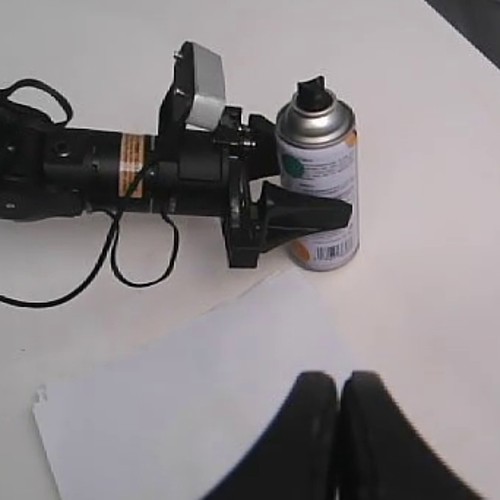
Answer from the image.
[request] Along the direction of approach, how far does the spray can lie ahead of the tips? A rough figure will do.
[reply] 38 centimetres.
